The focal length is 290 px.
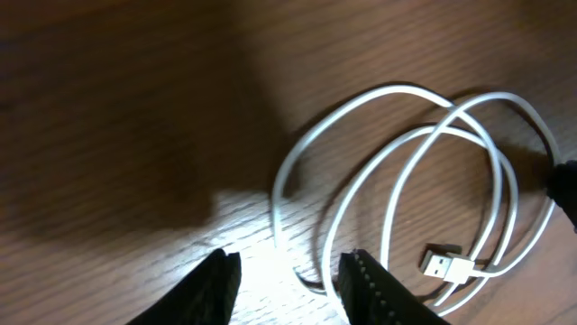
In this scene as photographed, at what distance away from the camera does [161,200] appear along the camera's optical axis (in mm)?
102

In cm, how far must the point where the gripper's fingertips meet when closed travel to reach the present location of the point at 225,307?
2.3

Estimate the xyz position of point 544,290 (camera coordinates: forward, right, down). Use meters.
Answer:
(0.185, 0.162, 0.081)

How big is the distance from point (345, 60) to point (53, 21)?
0.303ft

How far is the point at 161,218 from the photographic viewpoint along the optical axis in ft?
0.341

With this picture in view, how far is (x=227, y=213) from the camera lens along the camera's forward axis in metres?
0.111

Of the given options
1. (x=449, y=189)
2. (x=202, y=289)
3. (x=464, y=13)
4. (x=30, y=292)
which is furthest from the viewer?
(x=449, y=189)

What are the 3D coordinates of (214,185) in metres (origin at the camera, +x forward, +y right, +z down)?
(0.107, -0.028, 0.008)

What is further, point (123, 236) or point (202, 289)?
point (123, 236)

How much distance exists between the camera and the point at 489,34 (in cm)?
12.7

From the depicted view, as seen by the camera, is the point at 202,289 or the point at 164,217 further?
the point at 164,217

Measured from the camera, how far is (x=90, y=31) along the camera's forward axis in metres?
0.085

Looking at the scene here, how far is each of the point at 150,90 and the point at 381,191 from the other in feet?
0.325

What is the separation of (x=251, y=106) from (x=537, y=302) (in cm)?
22.0

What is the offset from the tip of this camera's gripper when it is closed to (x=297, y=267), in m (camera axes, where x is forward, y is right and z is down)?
(0.030, 0.004, 0.011)

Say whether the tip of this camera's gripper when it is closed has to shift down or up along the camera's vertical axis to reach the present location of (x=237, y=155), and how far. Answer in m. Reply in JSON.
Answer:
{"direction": "up", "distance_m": 0.036}

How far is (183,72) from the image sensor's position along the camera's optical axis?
0.312 feet

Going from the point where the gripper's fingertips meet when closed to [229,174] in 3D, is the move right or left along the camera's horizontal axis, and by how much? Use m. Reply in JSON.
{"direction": "left", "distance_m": 0.022}

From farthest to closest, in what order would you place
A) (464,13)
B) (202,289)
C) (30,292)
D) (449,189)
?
(449,189) → (464,13) → (30,292) → (202,289)

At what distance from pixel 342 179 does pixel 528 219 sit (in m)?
0.123

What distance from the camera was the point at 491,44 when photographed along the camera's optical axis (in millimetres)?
129

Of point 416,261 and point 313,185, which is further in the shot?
point 416,261

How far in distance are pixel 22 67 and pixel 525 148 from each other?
209mm

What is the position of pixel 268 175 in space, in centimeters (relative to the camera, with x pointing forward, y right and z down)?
(11.2, -0.9, 0.5)

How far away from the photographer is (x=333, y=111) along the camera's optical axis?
11.4cm

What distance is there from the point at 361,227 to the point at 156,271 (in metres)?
0.085

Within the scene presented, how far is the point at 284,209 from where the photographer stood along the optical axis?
117 mm
